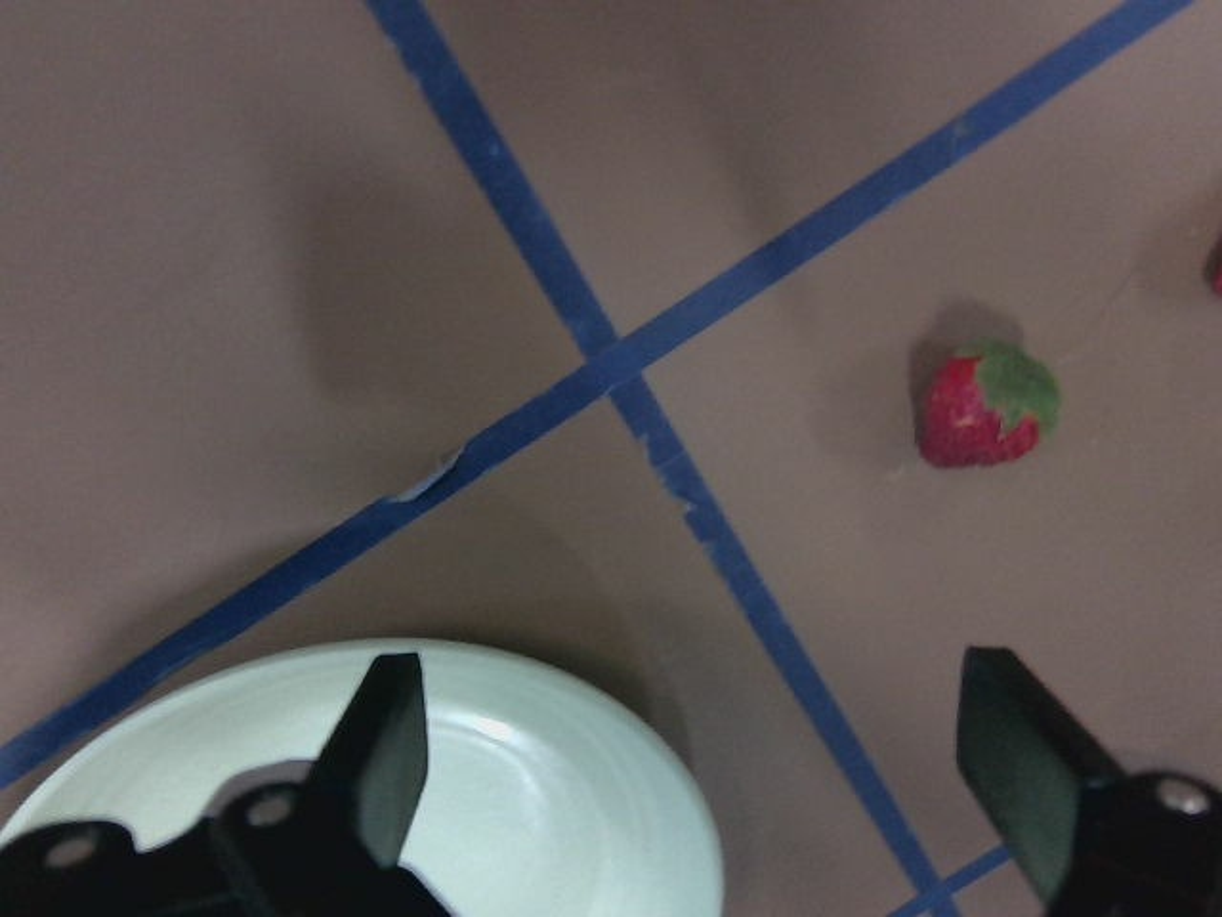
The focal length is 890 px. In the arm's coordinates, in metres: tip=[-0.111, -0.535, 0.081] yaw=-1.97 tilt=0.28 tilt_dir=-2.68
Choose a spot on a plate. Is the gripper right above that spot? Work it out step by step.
Plate: pixel (558, 810)
Spot straight below the gripper: (609, 493)
Error right in the image ≈ -0.020 m
Error up in the image ≈ -0.095 m
Image right, in the arm's axes = (cos(yaw), sin(yaw)) = (cos(-1.97), sin(-1.97)) = (-0.389, -0.921)
Image up, in the arm's axes = (-sin(yaw), cos(yaw)) = (0.921, -0.389)
Move = error right × image right + error up × image up = -0.020 × (-0.389, -0.921) + (-0.095) × (0.921, -0.389) = (-0.080, 0.055) m
New position = tip + move = (-0.111, -0.535) + (-0.080, 0.055) = (-0.191, -0.480) m
Length of the move = √((-0.080)² + 0.055²) = 0.097 m
Lined up (within 0.02 m)? 0.097 ≥ 0.02, so no
